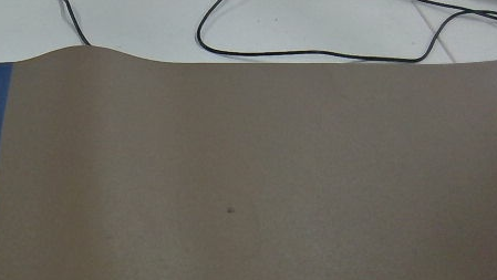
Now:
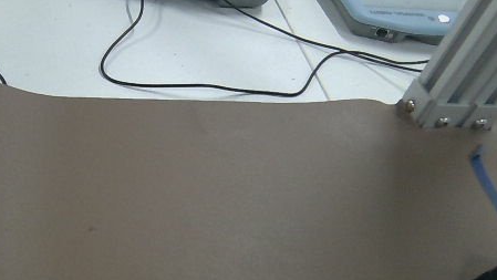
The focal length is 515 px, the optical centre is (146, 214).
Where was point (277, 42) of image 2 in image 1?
[389, 3]
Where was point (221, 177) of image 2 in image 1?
[373, 150]
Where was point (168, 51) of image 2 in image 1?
[269, 17]
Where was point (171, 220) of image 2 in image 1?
[320, 200]
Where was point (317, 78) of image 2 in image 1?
[440, 41]
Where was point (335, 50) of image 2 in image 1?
[459, 10]
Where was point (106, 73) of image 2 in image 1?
[204, 42]
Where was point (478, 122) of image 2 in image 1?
out of view
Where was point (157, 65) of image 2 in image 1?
[258, 32]
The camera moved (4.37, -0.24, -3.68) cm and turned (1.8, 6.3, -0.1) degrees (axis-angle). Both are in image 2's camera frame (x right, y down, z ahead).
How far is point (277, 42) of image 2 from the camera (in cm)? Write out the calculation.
In image 1: (389, 3)
Lens distortion: small
Corrected for the turn = (389, 3) rotated by (-1.8, -6.3, 0.1) degrees = (321, 31)
Disparity in x = 321 − 277 = 44 px
Pixels from centre = 321 − 146 = 175 px
Depth = (focal length × move right − pixels from centre × move ahead) / disparity = (515 × 4.37 − 175 × (-3.68)) / 44 = (2250.55 − (-644)) / 44 = 2894.55 / 44 = 65.8 cm
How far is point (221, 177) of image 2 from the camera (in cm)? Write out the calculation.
In image 1: (373, 150)
Lens distortion: small
Corrected for the turn = (373, 150) rotated by (-1.8, -6.3, 0.1) degrees = (308, 169)
Disparity in x = 308 − 221 = 87 px
Pixels from centre = 308 − 146 = 162 px
Depth = (focal length × move right − pixels from centre × move ahead) / disparity = (515 × 4.37 − 162 × (-3.68)) / 87 = (2250.55 − (-596.16)) / 87 = 2846.71 / 87 = 32.7 cm
